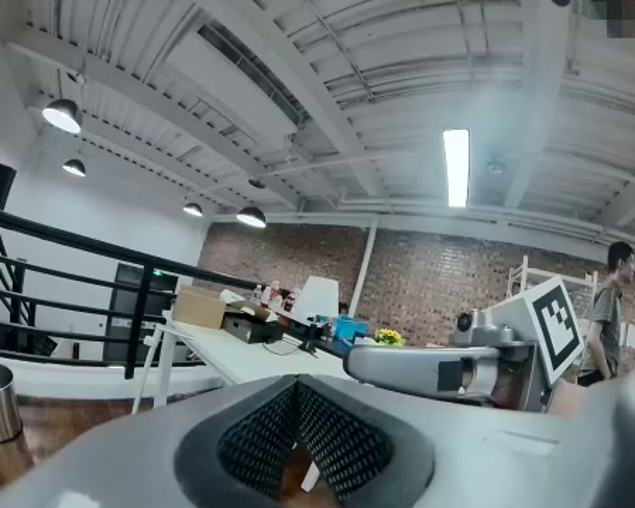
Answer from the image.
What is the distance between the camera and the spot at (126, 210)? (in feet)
14.6 ft
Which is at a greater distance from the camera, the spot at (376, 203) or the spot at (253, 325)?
the spot at (376, 203)
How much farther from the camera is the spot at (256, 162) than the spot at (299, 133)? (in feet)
3.0 ft
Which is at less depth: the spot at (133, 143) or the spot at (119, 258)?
the spot at (119, 258)
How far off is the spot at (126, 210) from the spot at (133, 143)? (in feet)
7.3 ft
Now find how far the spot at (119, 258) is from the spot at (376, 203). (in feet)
10.9 ft
